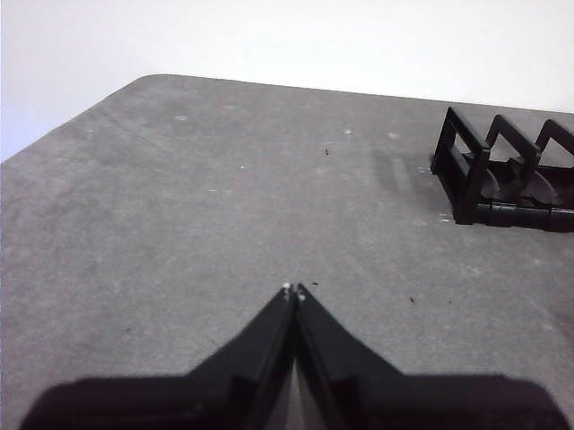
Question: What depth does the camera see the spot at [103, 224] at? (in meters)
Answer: I'd say 0.347 m.

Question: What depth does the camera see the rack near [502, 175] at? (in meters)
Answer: I'd say 0.427 m.

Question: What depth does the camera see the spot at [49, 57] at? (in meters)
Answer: I'd say 0.727 m.

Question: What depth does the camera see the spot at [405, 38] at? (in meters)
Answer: I'd say 0.682 m.

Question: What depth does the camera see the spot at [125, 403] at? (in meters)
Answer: I'd say 0.053 m.

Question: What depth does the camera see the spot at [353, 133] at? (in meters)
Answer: I'd say 0.563 m.

